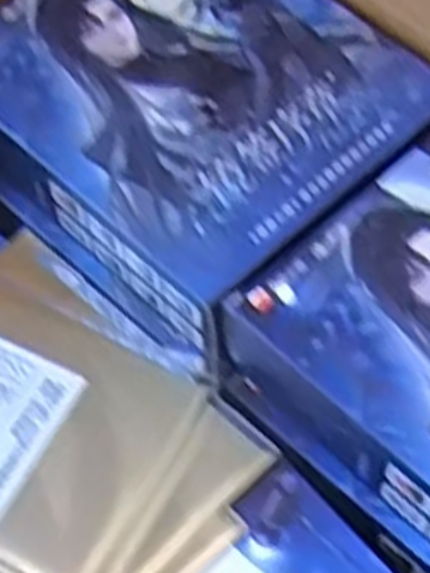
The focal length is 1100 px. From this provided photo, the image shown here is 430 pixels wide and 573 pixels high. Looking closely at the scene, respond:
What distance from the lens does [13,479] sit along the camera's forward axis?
0.28 meters

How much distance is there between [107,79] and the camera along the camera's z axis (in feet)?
1.05

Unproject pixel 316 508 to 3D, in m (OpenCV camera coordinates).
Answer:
(0.026, 0.058, 0.281)

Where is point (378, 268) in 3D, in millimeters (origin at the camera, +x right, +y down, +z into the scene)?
(42, -4, 282)

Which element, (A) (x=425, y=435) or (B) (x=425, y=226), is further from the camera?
(B) (x=425, y=226)

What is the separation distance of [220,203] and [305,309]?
0.04m

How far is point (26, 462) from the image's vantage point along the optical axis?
0.28m

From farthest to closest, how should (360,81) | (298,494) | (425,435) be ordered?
(360,81) → (298,494) → (425,435)

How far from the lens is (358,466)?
0.27m

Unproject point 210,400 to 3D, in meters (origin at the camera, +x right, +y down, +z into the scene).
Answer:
(-0.001, 0.030, 0.292)

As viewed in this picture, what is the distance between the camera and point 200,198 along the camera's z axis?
29.6 cm

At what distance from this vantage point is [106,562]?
0.27 m

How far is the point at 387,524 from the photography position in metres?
0.28

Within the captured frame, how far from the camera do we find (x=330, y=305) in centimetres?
27.7

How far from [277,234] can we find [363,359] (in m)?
0.04

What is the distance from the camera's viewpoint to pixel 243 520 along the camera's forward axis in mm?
278

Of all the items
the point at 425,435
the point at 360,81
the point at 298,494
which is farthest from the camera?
the point at 360,81

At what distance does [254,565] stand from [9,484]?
6.5 cm

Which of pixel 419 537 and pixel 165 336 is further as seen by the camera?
pixel 165 336

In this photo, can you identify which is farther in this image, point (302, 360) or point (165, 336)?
point (165, 336)

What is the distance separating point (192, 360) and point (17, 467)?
0.186 feet

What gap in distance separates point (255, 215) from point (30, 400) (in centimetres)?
7.7

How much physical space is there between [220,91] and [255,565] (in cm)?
13.3
